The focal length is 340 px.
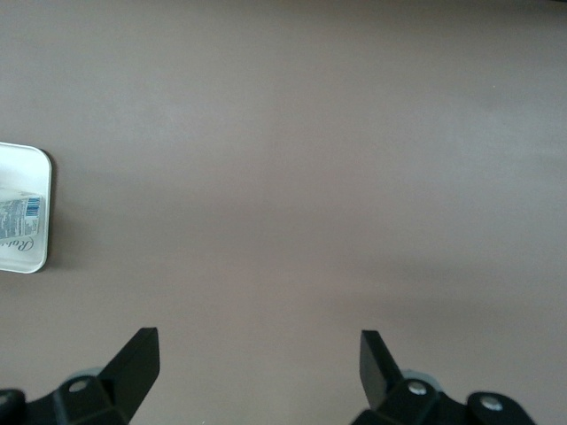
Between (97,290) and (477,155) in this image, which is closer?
(477,155)

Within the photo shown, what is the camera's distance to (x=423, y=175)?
577 mm

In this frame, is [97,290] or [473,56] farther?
[97,290]

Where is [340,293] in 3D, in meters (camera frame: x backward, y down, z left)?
(-0.604, 0.140, -0.097)

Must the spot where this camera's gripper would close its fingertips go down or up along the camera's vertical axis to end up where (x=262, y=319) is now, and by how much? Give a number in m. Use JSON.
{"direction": "down", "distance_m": 0.129}

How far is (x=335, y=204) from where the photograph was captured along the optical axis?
1.918 ft

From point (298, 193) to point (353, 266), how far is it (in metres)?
0.16

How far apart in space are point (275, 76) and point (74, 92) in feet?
1.10

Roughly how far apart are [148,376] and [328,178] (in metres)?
0.48

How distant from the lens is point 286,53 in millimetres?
555

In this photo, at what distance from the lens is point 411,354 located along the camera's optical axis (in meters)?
0.62

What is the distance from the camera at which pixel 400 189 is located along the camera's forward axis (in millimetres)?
580

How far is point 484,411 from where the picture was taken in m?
0.09

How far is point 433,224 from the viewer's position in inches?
23.11

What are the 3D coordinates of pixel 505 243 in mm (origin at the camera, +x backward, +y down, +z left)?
(-589, 52, -381)

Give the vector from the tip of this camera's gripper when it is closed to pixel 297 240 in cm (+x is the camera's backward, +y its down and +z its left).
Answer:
(-43.0, -1.4, -3.1)

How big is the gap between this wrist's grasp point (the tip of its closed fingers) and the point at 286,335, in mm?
479

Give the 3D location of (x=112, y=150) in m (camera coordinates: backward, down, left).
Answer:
(-0.578, -0.107, 0.294)

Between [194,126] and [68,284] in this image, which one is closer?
[194,126]

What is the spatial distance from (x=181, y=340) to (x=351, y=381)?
1.048ft

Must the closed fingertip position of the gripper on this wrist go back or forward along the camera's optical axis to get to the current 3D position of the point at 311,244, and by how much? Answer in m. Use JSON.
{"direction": "forward", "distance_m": 0.430}

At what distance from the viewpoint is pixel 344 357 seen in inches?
24.39

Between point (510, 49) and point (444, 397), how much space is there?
2.080 feet

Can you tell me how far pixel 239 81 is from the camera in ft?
1.84

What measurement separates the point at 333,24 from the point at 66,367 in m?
0.77
